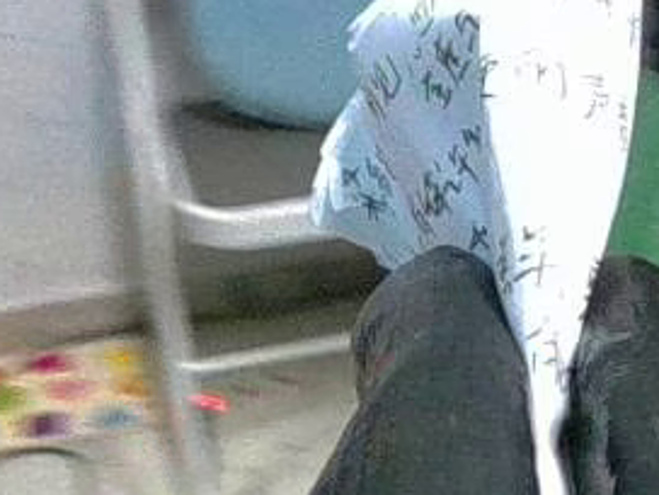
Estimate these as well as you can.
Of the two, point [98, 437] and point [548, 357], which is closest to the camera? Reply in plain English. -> Point [548, 357] is closer.
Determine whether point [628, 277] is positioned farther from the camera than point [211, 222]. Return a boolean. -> false
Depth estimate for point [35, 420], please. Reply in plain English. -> About 50.0 in from the camera.
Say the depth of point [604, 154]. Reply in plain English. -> Close to 3.2 in.
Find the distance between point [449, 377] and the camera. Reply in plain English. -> Somewhere near 2.7 in.
